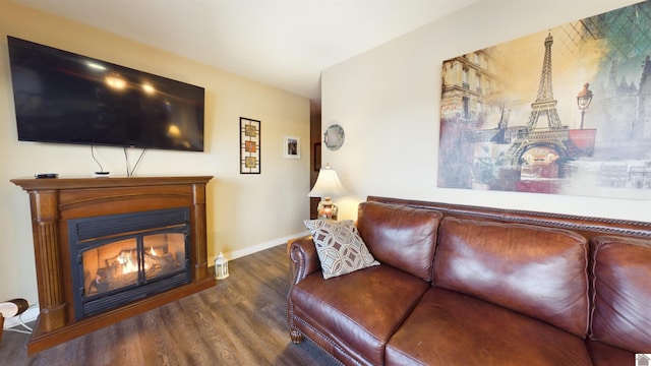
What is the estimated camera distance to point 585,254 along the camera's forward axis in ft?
3.58

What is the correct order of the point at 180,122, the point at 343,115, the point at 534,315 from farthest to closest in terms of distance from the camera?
the point at 343,115
the point at 180,122
the point at 534,315

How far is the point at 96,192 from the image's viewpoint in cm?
167

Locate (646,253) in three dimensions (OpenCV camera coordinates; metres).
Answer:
(1.44, 0.32, 0.97)

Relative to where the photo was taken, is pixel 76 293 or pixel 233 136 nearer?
pixel 76 293

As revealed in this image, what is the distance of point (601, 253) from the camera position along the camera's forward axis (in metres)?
1.06

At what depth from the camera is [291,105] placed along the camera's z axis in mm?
3465

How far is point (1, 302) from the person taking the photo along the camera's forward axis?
62.9 inches

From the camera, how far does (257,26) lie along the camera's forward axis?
1915 mm

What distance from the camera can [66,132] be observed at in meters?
1.68

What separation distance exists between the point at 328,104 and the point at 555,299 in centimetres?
261

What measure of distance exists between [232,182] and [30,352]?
196cm

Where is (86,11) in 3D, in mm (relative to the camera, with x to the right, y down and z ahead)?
(-1885, -1355, 1709)

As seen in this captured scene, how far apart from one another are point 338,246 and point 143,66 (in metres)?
2.56

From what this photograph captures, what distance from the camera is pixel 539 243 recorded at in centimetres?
117

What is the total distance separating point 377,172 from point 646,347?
181cm

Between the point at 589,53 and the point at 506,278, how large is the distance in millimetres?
1410

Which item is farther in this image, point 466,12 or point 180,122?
point 180,122

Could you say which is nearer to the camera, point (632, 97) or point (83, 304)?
point (632, 97)

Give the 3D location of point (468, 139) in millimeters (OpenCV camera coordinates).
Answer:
(1134, -343, 1716)

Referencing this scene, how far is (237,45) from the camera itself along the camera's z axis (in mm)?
2186

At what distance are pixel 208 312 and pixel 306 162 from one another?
2.51 metres

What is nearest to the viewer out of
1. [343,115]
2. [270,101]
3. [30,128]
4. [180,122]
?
[30,128]
